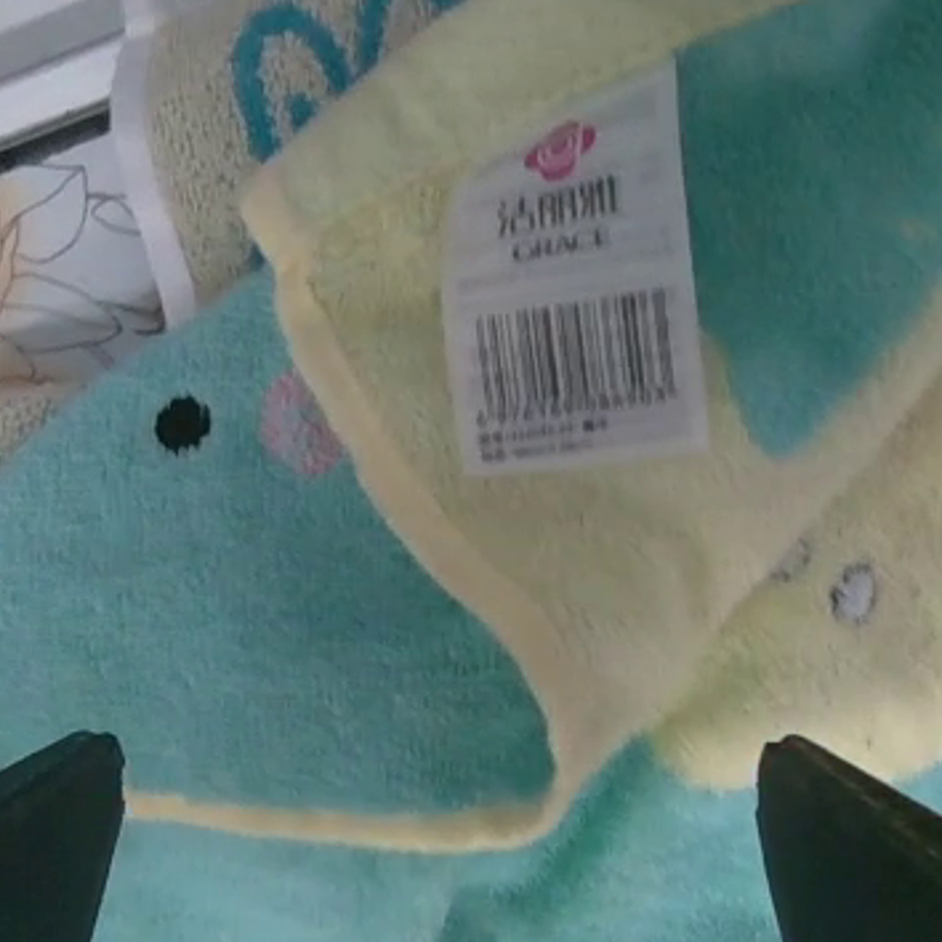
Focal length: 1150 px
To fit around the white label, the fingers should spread three centimetres.
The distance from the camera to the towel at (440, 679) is sixteen centimetres.
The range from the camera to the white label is fourteen centimetres.
